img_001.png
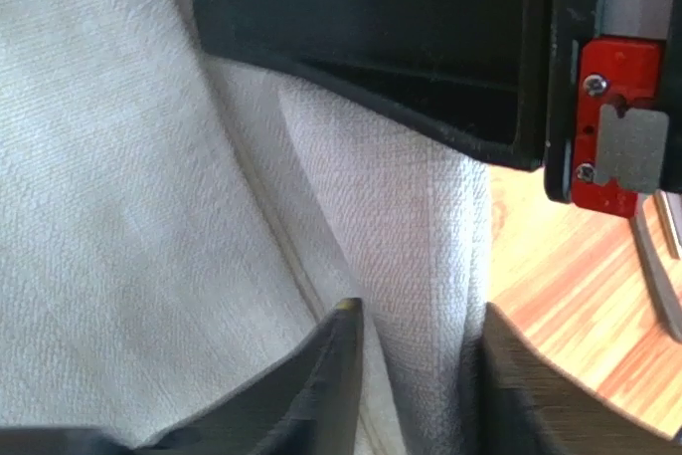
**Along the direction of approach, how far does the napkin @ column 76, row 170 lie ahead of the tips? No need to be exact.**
10 mm

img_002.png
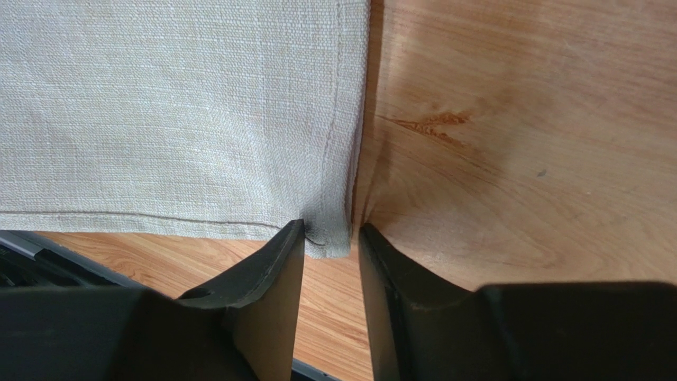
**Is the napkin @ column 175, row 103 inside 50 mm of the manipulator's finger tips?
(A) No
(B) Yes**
A

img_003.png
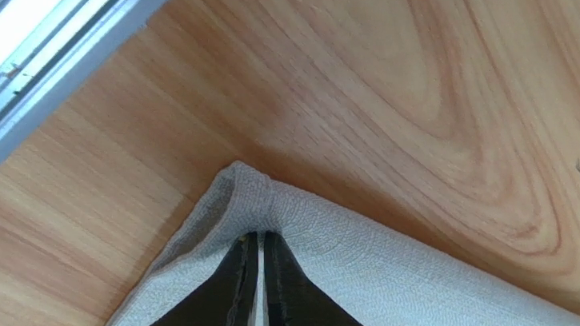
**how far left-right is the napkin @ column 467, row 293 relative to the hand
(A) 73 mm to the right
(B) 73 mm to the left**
A

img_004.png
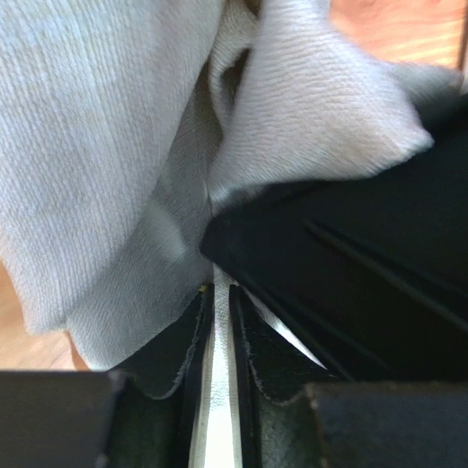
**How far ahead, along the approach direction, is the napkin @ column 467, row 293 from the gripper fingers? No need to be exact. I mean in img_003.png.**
6 mm

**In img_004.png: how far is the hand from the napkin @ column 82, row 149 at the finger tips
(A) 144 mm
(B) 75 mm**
B

